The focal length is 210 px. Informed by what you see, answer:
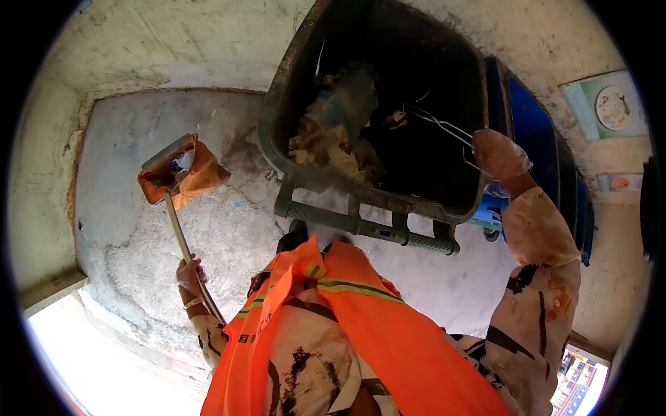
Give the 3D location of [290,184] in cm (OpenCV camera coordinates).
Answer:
(-7.5, -4.5, 37.3)

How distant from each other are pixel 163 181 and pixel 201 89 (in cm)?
80.2

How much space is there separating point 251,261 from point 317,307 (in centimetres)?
118.7

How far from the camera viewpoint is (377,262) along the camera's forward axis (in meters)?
1.59

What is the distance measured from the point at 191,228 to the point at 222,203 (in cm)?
30.0

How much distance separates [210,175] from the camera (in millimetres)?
860

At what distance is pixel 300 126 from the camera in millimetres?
726

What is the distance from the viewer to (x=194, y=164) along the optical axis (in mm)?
664

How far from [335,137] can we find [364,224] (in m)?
0.47

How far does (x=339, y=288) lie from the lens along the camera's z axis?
13.25 inches

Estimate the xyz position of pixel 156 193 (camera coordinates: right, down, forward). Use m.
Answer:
(-0.727, -0.070, 0.659)

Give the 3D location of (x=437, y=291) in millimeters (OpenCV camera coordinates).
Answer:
(985, 768, 1741)

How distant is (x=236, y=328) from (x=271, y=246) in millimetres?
1067

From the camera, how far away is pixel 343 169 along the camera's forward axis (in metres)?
0.76

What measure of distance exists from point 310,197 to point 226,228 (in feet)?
1.98

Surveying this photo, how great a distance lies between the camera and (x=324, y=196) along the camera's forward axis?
142.0 cm

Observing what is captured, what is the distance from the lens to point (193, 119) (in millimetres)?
1171

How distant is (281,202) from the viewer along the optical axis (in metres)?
0.34
